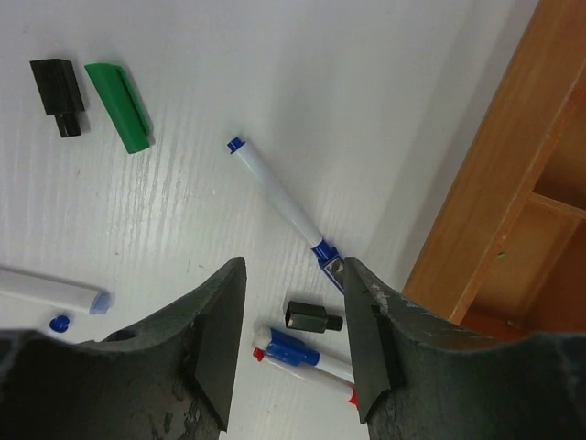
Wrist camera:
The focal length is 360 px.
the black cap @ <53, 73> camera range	0.154 m
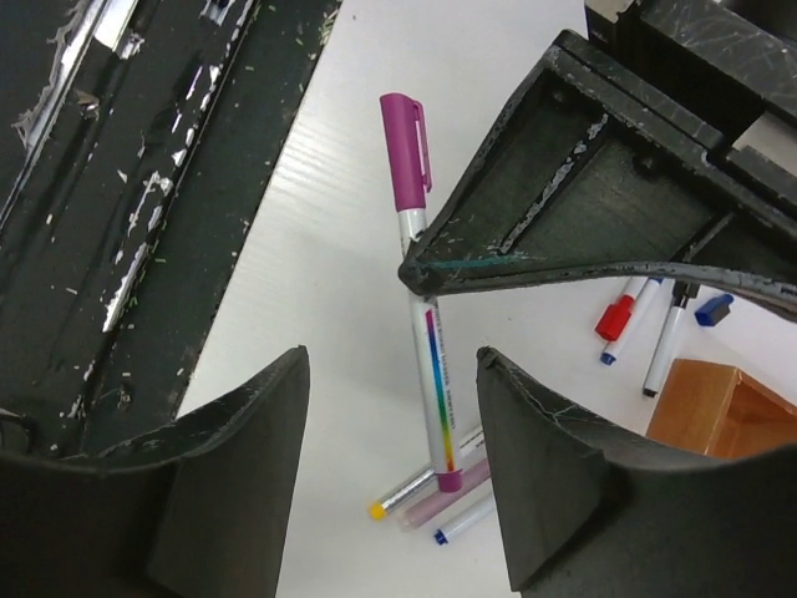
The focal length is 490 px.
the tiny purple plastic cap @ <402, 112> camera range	0.167 m
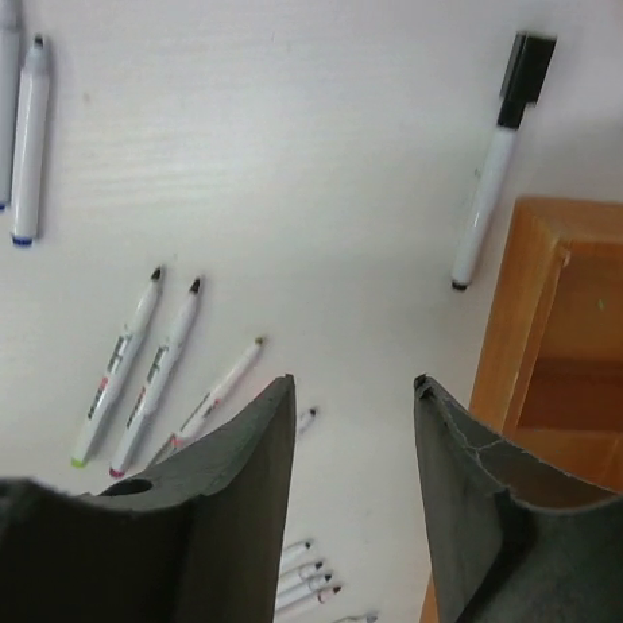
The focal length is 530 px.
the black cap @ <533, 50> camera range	0.185 m
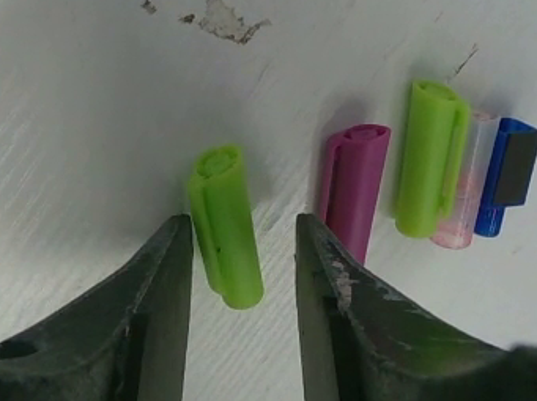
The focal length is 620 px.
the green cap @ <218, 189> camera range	0.137 m
